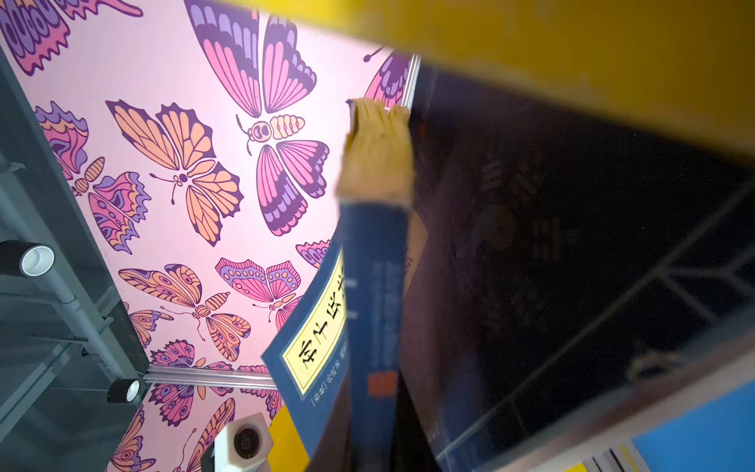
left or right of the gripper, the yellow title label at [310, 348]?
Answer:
left
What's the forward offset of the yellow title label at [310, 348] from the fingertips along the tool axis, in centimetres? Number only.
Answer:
5.2
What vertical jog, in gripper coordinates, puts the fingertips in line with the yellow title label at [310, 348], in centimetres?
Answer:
down by 4.4
